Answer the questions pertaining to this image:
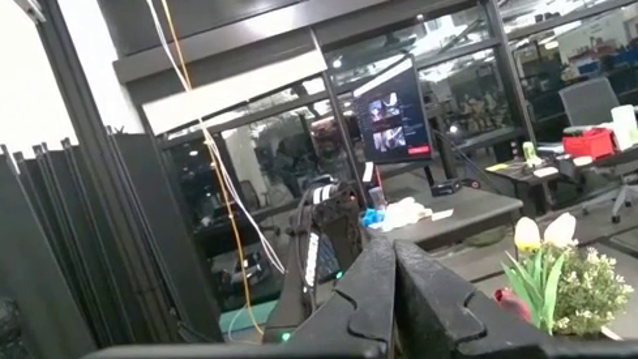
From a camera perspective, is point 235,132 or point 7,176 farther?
point 235,132

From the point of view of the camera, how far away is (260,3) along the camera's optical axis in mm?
3530

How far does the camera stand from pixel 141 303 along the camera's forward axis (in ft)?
2.456

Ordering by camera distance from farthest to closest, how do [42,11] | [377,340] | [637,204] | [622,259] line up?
[637,204] > [622,259] > [42,11] > [377,340]

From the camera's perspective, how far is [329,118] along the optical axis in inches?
143.10

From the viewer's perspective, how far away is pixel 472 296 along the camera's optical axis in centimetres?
7.0

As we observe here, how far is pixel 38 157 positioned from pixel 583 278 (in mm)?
2777

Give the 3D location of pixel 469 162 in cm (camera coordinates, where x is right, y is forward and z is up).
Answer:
(118.2, 321.7, 13.4)

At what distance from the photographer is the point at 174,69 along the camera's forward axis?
366.3cm

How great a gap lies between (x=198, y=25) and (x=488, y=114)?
8.357ft

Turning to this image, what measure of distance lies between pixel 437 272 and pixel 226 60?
12.434ft

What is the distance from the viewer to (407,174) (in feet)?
9.612

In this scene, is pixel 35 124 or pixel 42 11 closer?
pixel 42 11

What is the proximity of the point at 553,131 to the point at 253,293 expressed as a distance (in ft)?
9.938

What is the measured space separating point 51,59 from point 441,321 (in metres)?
0.815

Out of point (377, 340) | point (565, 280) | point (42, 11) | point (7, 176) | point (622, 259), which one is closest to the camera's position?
point (377, 340)

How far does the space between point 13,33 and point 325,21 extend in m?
2.124

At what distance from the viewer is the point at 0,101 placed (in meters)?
2.536

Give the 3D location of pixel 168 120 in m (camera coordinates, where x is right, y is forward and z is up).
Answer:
(-1.269, 3.731, 0.503)

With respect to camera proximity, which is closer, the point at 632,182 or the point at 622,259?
the point at 622,259

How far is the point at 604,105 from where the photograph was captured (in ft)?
10.634

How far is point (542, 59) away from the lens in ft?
11.508

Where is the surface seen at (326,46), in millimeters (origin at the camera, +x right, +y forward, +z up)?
(76, 3561, 1121)
